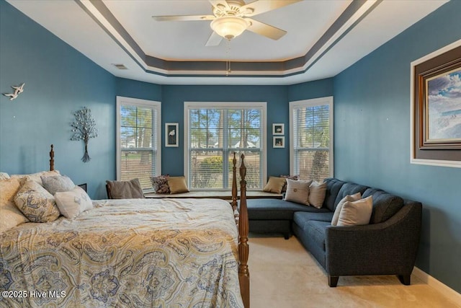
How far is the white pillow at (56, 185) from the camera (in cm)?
259.6
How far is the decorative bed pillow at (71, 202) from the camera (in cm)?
239.6
